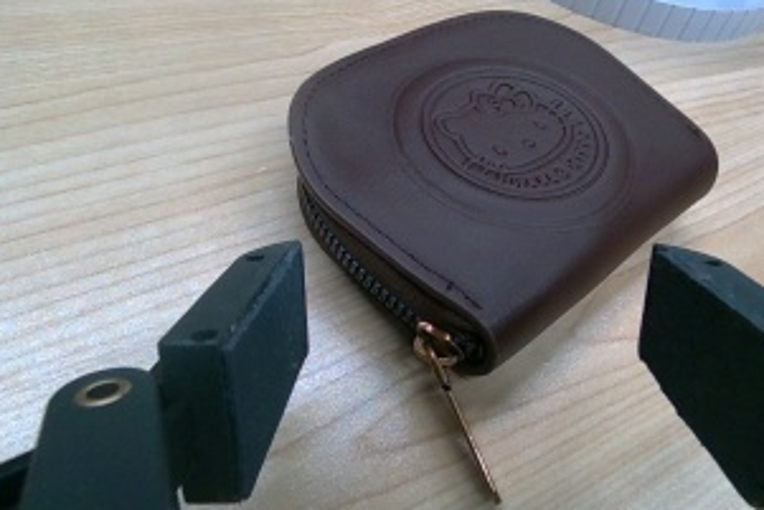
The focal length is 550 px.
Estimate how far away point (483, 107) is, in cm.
14.5
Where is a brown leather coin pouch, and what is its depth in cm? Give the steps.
Position in the image: (498, 158)
Edge pixels: (386, 40), (594, 286)
Apparent size = sqrt((594 - 386)^2 + (286 - 40)^2) = 322 px
True size: about 8.4 cm
Depth = focal length * true size / apparent size = 550 * 8.4 / 322 = 14.3 cm
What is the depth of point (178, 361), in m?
0.065
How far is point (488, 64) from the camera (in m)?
0.154
